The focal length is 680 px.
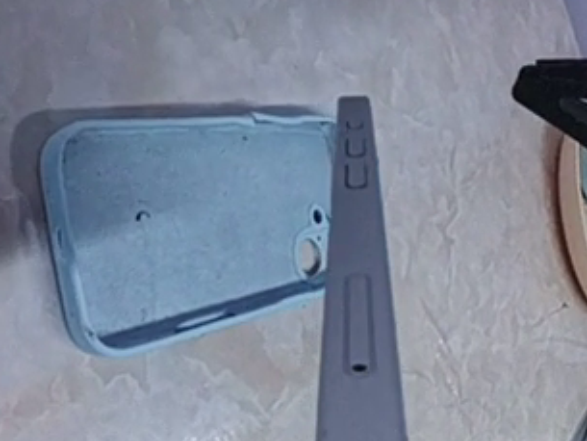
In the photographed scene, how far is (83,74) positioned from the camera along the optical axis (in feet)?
0.732

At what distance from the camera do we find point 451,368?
36.5 cm

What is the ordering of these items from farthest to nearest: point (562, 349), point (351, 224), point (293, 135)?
point (562, 349)
point (293, 135)
point (351, 224)

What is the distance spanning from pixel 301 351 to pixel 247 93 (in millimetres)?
111

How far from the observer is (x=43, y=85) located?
211 mm

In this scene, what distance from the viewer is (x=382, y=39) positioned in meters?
0.368

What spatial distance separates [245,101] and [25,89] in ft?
0.333

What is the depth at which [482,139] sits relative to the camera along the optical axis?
44.2cm

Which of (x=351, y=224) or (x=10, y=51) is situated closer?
(x=351, y=224)

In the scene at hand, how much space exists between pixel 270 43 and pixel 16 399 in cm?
18.7

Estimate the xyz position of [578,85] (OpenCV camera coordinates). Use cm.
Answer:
(8.8, -4.1, 19.5)

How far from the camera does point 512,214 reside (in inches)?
18.00

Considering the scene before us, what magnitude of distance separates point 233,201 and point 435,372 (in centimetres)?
15.9

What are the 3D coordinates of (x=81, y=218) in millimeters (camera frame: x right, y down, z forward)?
(-69, 0, 215)

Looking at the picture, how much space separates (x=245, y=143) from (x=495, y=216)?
22.6 centimetres

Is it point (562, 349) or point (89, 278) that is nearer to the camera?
point (89, 278)

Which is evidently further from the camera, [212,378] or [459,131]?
[459,131]

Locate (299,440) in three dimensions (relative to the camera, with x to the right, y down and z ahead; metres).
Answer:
(0.001, 0.091, 0.273)

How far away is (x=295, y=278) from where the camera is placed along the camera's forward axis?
0.934 feet

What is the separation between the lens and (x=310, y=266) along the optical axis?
0.977 feet

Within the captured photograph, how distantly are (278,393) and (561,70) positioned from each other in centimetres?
16.3

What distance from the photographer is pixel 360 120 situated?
15.3cm

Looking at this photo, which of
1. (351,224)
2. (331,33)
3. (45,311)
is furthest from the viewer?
(331,33)
